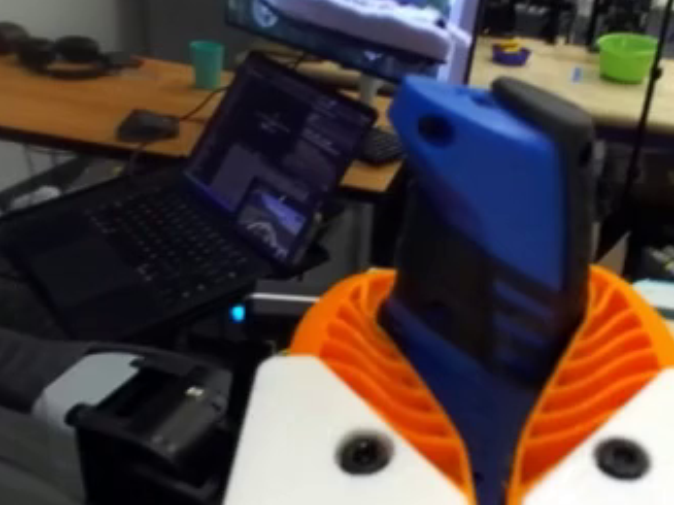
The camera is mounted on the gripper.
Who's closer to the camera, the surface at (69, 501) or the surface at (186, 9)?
Should be the surface at (69, 501).
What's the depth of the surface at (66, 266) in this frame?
94 cm, roughly.
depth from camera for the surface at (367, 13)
Roughly 149 cm from the viewpoint.
